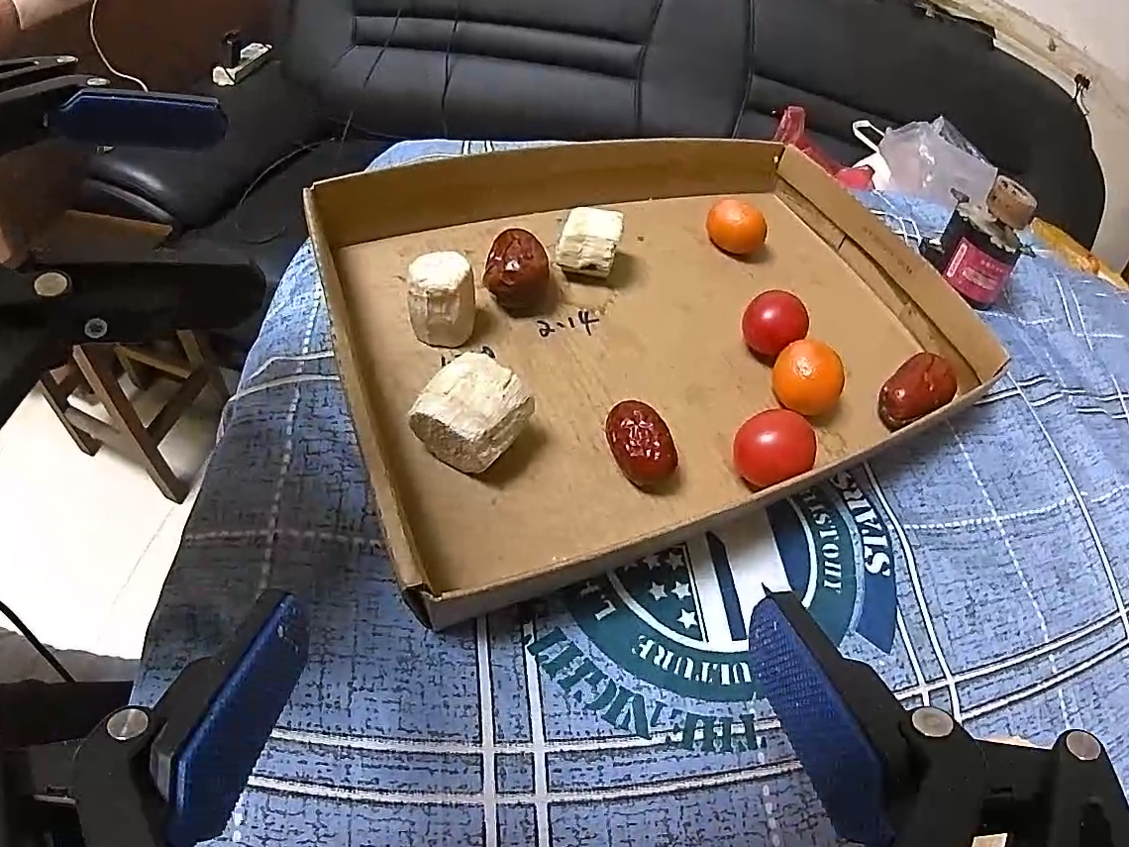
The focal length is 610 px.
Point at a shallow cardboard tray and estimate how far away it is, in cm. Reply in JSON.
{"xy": [472, 544], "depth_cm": 19.6}
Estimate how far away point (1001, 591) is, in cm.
19.5
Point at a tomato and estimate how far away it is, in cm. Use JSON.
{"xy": [775, 441], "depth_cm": 20.5}
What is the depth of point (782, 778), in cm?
15.6
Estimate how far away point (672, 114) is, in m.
0.990
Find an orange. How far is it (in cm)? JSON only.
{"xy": [808, 370], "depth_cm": 23.0}
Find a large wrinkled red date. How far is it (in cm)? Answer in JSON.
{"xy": [638, 432], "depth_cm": 20.9}
